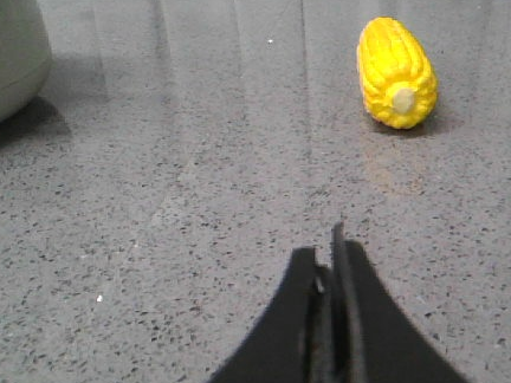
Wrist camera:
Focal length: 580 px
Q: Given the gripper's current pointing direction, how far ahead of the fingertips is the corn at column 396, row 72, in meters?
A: 0.249
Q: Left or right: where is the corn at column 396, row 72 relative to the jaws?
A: right
